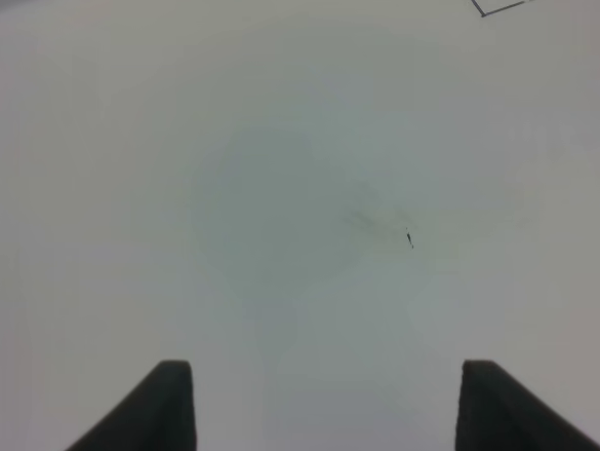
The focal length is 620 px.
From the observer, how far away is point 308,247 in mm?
405

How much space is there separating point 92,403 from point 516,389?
1.050 ft

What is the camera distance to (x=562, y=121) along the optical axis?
426 mm

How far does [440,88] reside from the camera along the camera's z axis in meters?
0.459

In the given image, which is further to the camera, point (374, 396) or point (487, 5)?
point (487, 5)

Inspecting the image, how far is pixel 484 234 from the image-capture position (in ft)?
1.277

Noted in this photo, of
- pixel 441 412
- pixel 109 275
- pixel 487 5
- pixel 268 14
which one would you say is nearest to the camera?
pixel 441 412

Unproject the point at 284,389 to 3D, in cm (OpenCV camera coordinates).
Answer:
(-0.9, 9.4, 35.7)

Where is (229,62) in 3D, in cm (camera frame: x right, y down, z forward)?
(-5.7, -13.2, 50.9)

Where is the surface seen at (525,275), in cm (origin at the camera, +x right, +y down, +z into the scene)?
(13.5, 3.0, 37.0)

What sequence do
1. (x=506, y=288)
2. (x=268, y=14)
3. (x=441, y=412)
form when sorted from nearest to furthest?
1. (x=441, y=412)
2. (x=506, y=288)
3. (x=268, y=14)

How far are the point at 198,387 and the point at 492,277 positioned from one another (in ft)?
0.611

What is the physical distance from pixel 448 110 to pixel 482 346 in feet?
0.586

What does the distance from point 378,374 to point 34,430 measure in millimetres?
202

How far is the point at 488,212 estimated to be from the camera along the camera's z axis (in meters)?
0.397

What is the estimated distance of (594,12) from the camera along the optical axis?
1.557 feet

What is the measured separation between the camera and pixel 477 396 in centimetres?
11.0

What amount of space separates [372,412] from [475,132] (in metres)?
0.207

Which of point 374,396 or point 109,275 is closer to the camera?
point 374,396

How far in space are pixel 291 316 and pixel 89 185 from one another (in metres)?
0.189

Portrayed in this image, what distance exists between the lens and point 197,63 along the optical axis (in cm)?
51.4

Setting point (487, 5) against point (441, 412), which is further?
point (487, 5)

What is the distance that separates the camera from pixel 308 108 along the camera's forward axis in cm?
46.9
